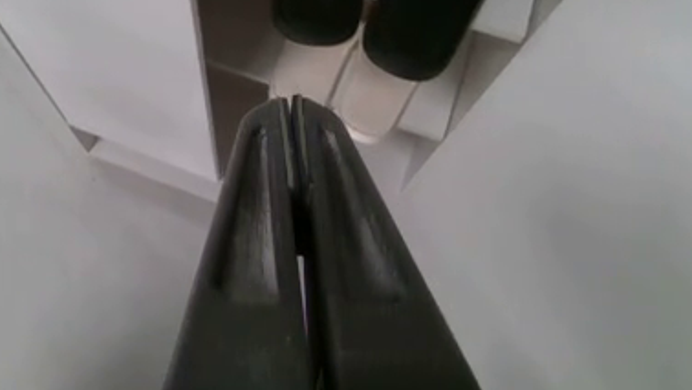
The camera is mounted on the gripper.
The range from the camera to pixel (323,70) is 79.4 cm.
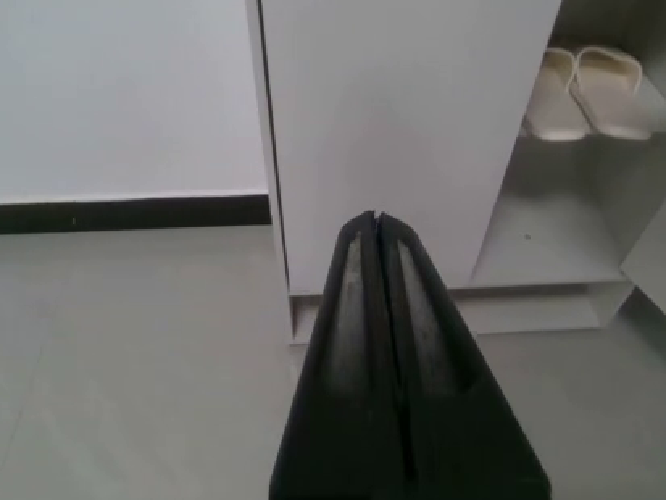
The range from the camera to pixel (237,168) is 103.3 cm.
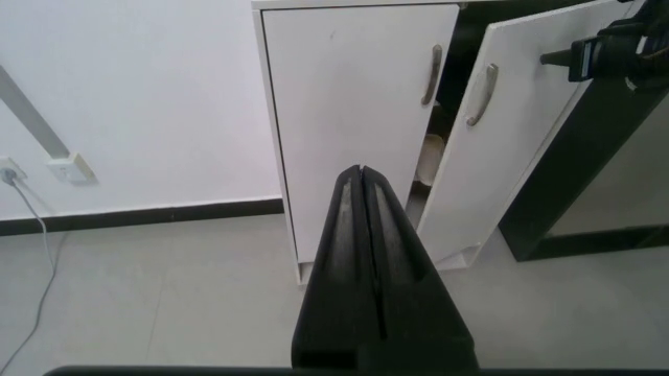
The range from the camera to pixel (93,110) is 91.1 cm.
